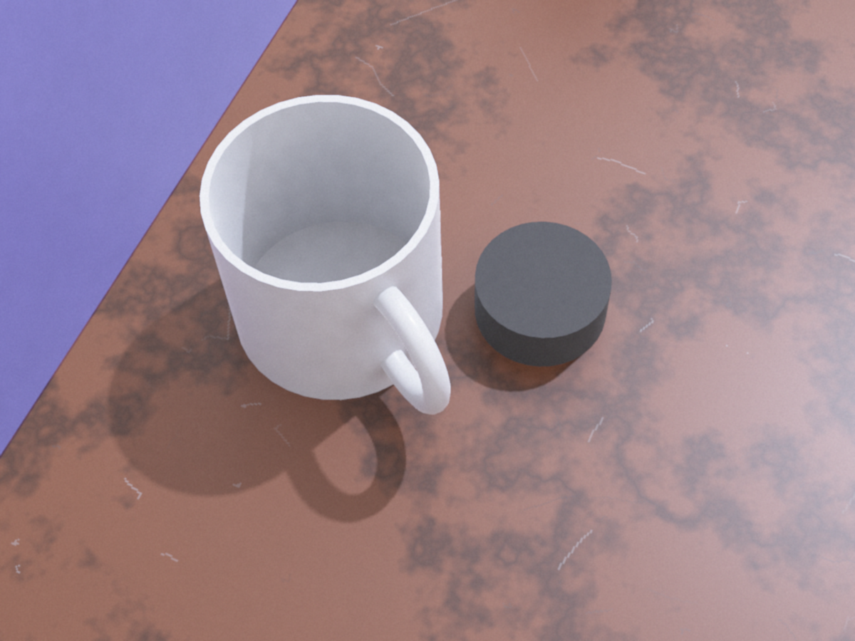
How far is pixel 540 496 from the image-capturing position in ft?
1.634

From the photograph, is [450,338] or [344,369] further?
[450,338]

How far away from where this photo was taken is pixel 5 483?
50.6 cm

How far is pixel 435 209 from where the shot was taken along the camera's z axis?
464mm

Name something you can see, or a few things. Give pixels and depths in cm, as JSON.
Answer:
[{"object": "cylinder", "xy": [541, 293], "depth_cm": 51.4}]

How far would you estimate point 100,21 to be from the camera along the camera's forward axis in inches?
35.21

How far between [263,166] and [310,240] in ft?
0.177

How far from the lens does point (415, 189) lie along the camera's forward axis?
1.663 feet

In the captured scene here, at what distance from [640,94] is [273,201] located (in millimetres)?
177

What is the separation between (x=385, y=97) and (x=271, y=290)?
17.1cm

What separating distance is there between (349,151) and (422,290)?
0.222ft

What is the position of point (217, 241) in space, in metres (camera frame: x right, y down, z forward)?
(-0.073, -0.027, 0.459)

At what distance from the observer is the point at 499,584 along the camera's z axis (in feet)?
1.579

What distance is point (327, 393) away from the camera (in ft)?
1.692

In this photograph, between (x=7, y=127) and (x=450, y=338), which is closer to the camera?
(x=450, y=338)

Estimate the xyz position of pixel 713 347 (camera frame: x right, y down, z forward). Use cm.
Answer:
(11.4, 1.1, 52.7)

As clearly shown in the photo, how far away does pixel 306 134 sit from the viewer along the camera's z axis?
0.504m
